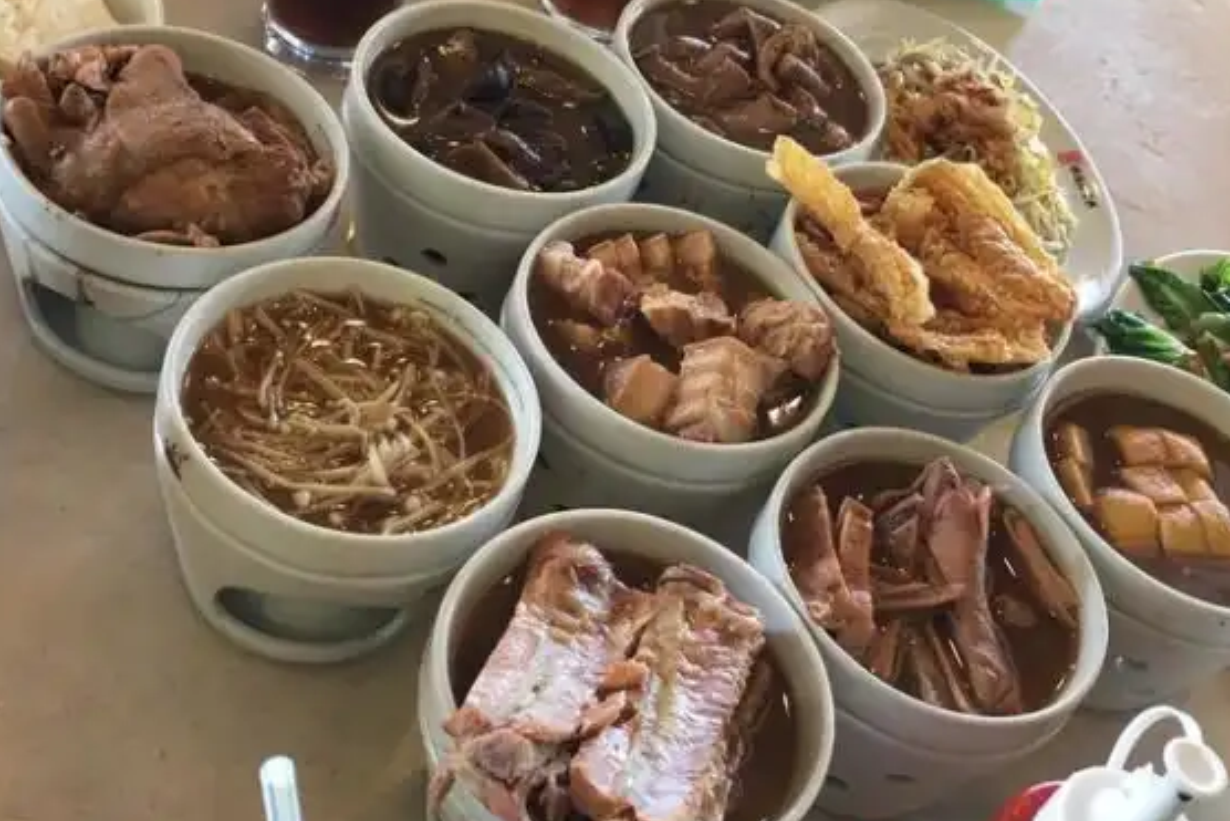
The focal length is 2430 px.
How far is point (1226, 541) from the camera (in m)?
0.904
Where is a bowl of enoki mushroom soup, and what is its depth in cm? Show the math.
Pixel: (337, 450)
Edges: (231, 636), (430, 282)
Apparent size = sqrt((430 - 231)^2 + (636 - 282)^2) = 406 px
Real size ≈ 13.6 cm
Distance = focal length * real size / apparent size = 2430 * 13.6 / 406 = 81.4 cm
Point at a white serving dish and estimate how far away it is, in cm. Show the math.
Pixel: (306, 541)
Edges: (191, 580), (496, 328)
Apparent size = sqrt((496 - 191)^2 + (580 - 328)^2) = 396 px
Real size ≈ 12.7 cm
Distance = focal length * real size / apparent size = 2430 * 12.7 / 396 = 77.9 cm
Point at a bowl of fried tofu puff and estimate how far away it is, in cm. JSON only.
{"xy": [1175, 521], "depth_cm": 90.2}
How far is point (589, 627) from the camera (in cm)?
76.5
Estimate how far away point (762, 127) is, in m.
1.013
